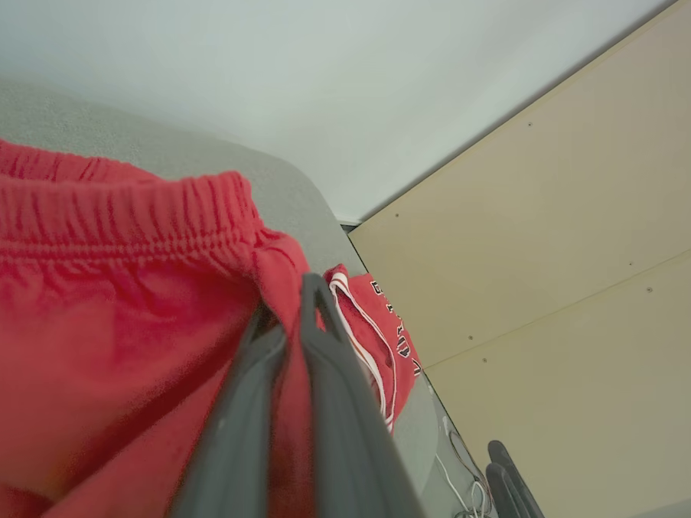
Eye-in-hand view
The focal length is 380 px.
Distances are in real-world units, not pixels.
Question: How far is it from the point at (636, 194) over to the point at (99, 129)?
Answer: 0.953 metres

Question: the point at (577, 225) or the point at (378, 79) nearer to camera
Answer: the point at (378, 79)

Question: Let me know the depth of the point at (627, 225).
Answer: 0.835 metres

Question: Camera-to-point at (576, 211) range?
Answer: 0.880 metres

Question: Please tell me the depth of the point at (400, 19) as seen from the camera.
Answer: 0.660 metres

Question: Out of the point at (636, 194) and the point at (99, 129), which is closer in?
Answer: the point at (99, 129)

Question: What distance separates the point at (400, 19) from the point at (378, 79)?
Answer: 0.117 metres

